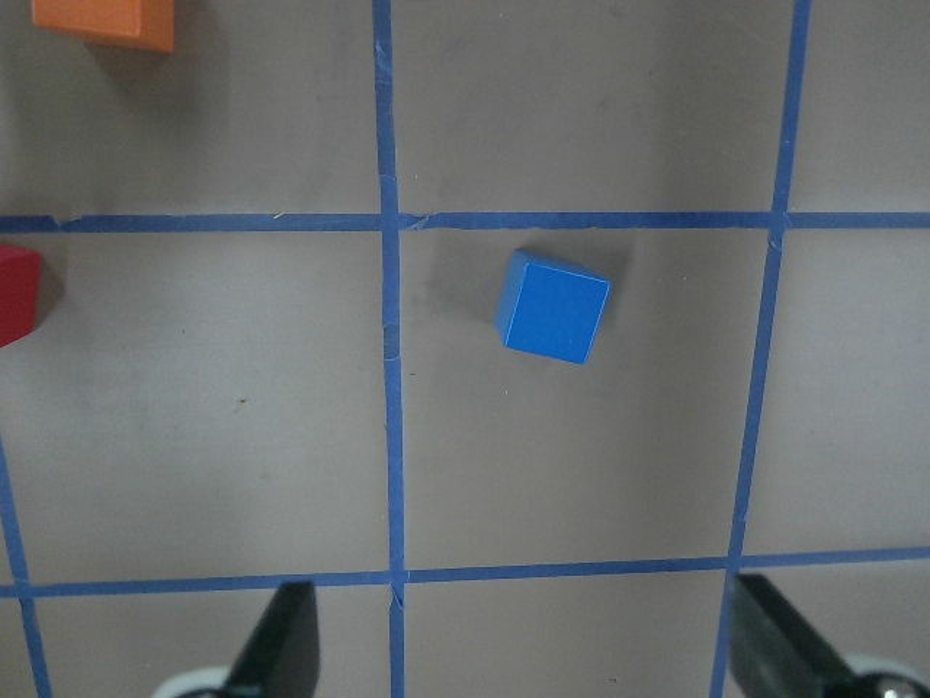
I need the distance between the fingertips and the blue block seen at [554, 301]. Measure in inches. Round it. Return JSON. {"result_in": 9}
To get my fingers lined up with the red block seen at [21, 265], which way and how far do I move sideways, in inches? Round it. Return JSON. Use signs: + is right. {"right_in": -10}
How much more must the gripper move forward for its fingers to be level with the red block seen at [21, 265], in inches? Round it. Return JSON. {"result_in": 9}
